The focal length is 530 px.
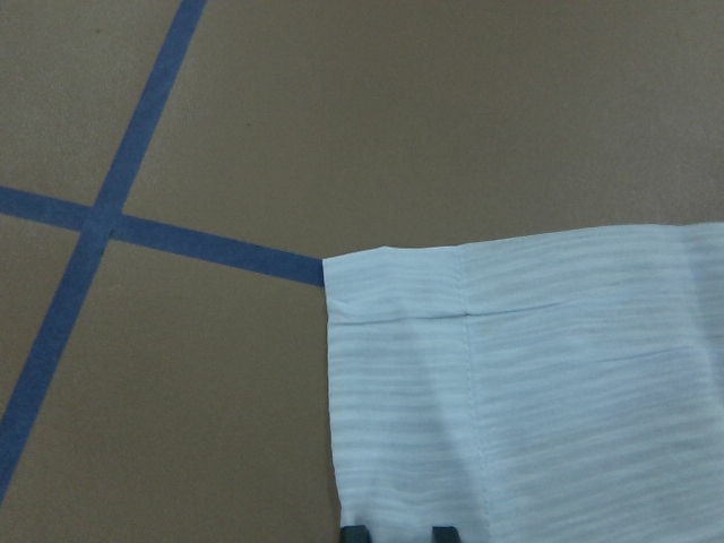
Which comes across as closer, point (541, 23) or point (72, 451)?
point (72, 451)

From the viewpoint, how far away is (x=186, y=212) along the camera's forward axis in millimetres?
188

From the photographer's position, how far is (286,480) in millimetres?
162

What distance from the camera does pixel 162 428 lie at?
164 millimetres

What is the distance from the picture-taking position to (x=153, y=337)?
0.173 meters

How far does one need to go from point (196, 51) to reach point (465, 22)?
113 mm

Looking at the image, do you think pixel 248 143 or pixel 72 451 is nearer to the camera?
pixel 72 451

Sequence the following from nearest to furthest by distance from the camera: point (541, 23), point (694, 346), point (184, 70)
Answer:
1. point (694, 346)
2. point (184, 70)
3. point (541, 23)

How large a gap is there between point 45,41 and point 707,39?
28.1cm

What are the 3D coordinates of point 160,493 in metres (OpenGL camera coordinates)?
(-0.061, -0.066, -0.159)

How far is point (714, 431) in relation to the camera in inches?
6.82

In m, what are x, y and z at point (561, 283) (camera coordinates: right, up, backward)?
(0.071, -0.003, -0.188)

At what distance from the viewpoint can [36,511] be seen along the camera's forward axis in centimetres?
15.4

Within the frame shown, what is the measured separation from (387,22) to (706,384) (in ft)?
0.606

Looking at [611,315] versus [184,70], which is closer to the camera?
[611,315]

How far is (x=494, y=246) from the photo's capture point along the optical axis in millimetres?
192

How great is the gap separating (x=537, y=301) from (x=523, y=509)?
68 mm

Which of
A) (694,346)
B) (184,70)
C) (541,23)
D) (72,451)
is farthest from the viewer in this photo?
(541,23)

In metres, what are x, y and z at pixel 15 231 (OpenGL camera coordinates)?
(-0.120, 0.015, -0.181)

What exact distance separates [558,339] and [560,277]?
0.92 inches

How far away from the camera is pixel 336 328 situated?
17.7 centimetres

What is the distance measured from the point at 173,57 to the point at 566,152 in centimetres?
16.0

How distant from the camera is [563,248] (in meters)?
0.193
